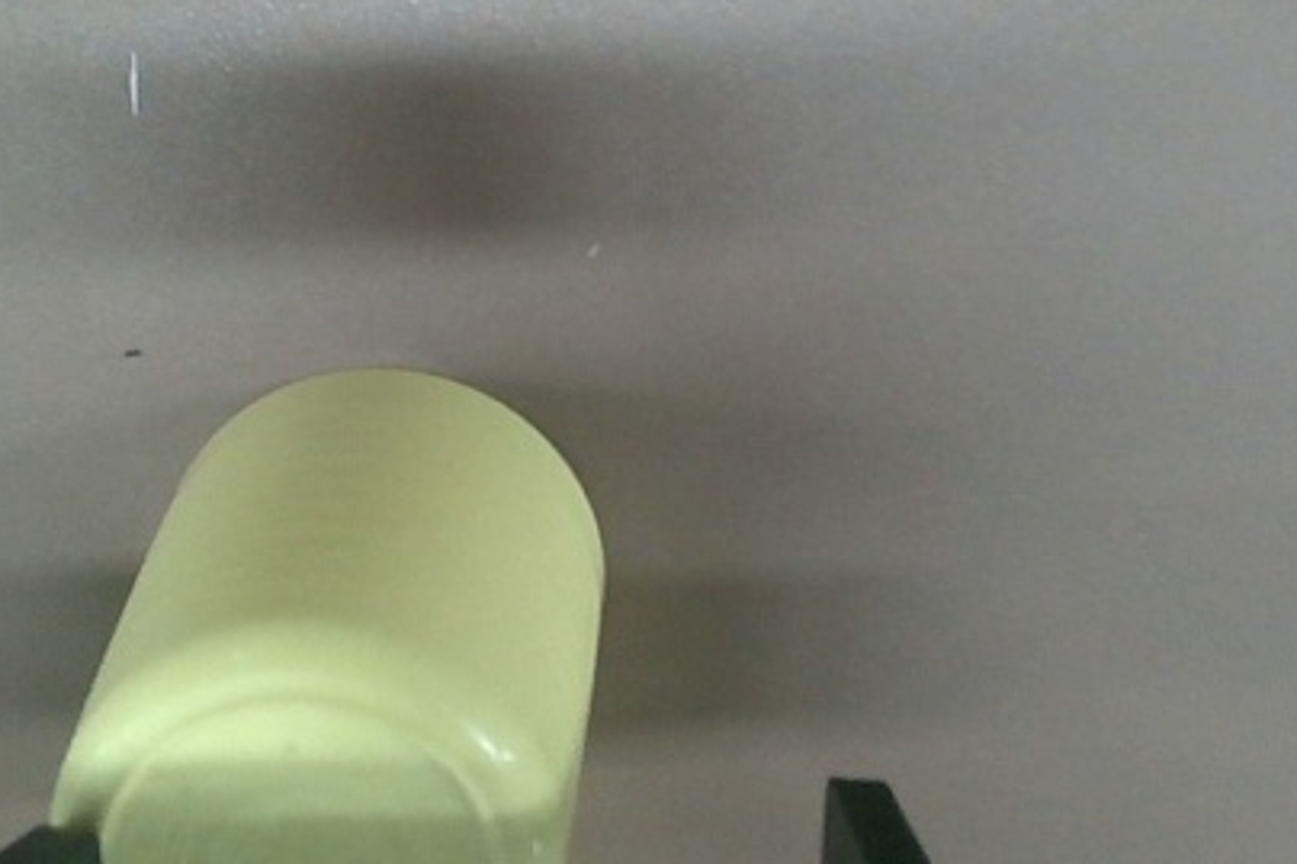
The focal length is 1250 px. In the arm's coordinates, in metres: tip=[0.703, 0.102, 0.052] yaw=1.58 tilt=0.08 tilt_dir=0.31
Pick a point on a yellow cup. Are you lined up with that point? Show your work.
Yellow cup: at (322, 769)
Spot straight below the gripper: (472, 807)
Offset right in the picture ≈ -0.014 m
Offset up in the picture ≈ 0.021 m
Picture right, in the arm's axes = (cos(yaw), sin(yaw)) = (cos(1.58), sin(1.58)) = (-0.009, 1.000)
Picture up, in the arm's axes = (-sin(yaw), cos(yaw)) = (-1.000, -0.009)
Move = offset right × picture right + offset up × picture up = -0.014 × (-0.009, 1.000) + 0.021 × (-1.000, -0.009) = (-0.021, -0.014) m
Goal = tip + move = (0.703, 0.102) + (-0.021, -0.014) = (0.682, 0.088) m
Length of the move = √((-0.021)² + (-0.014)²) = 0.025 m
Lined up (within 0.02 m)? 0.025 ≥ 0.02, so no
